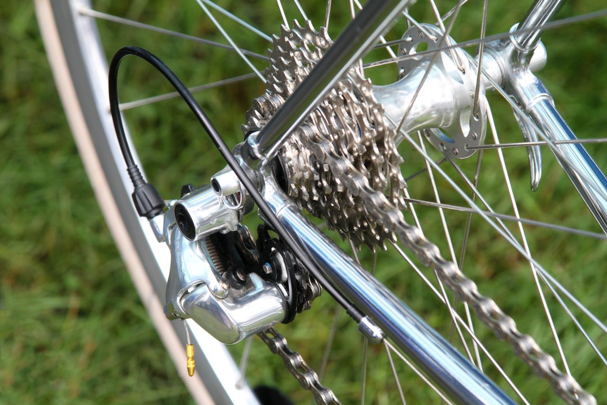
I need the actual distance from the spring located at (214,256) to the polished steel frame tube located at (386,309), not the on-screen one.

It's about 10.4 cm.

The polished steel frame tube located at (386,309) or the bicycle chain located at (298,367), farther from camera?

I think the bicycle chain.

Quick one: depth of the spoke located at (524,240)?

Estimated at 57.2 cm.

